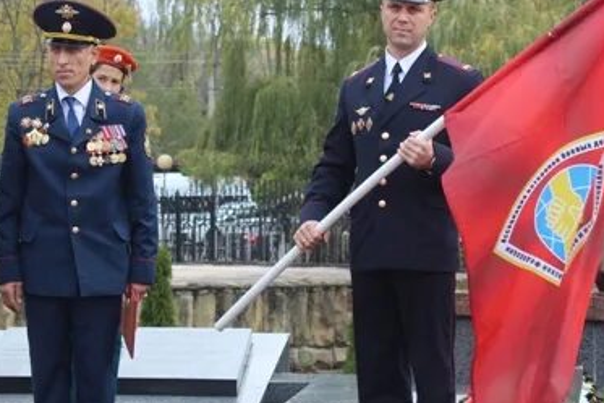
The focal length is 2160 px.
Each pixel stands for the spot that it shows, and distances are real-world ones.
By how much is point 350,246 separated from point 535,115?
0.85 meters

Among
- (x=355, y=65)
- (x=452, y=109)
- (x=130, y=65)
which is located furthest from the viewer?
(x=355, y=65)

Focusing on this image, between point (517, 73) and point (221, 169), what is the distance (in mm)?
25250

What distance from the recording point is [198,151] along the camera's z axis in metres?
34.1

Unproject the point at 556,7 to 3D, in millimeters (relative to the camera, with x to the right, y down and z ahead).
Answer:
(3627, -2776, 31060)

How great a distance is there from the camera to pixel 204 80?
42747mm

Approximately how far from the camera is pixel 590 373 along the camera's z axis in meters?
10.9

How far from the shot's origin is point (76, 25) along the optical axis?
27.7 feet

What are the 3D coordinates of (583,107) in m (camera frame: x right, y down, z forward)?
(1.06, -0.36, 8.22)

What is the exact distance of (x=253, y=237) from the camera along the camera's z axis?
105 ft

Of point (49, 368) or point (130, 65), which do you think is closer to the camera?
point (49, 368)

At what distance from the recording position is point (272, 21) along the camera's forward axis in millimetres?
33272

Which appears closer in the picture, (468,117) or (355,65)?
(468,117)

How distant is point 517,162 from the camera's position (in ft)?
26.6

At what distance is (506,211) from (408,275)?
1.43ft

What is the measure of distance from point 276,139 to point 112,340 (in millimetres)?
24401

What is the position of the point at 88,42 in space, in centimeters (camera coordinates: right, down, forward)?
(-85, -63, 857)

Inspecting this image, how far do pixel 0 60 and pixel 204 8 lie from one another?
21637 mm

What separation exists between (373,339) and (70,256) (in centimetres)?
125

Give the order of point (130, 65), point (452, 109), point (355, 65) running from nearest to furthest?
1. point (452, 109)
2. point (130, 65)
3. point (355, 65)

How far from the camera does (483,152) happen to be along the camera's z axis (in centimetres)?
800

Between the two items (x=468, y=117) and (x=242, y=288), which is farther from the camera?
(x=242, y=288)

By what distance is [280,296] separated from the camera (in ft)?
84.1
